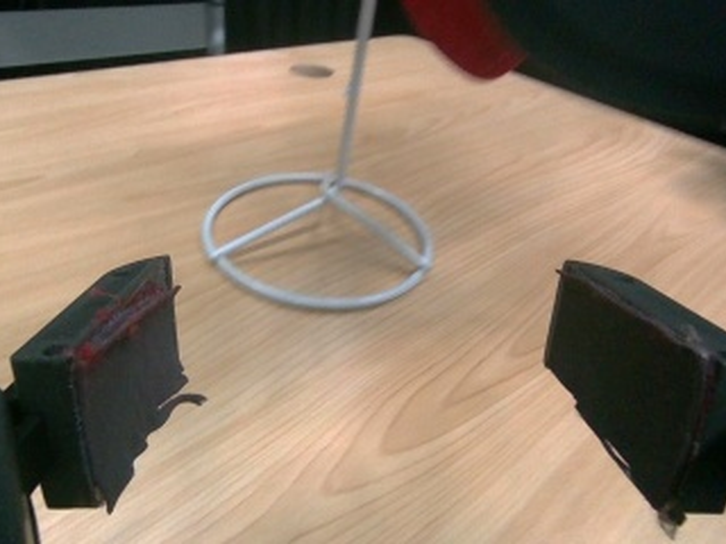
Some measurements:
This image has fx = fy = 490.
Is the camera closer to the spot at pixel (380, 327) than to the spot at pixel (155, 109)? Yes
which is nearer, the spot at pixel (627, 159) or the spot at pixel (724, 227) Depth-wise, of the spot at pixel (627, 159) and the spot at pixel (724, 227), the nearer is the spot at pixel (724, 227).
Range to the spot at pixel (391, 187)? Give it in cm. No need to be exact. Seen from the camera, the spot at pixel (391, 187) lies at a depth of 36 centimetres.
